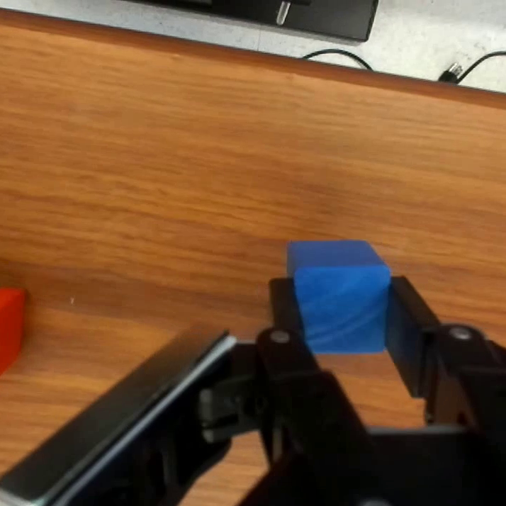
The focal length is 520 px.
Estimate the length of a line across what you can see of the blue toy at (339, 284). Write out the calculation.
Physical size ≈ 4.1 cm
Edges: (338, 241), (341, 353)
Size in pixels = √((341 - 338)² + (353 - 241)²) = 112 px
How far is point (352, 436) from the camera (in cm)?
8.6
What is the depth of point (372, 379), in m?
0.232
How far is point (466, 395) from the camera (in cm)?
9.8
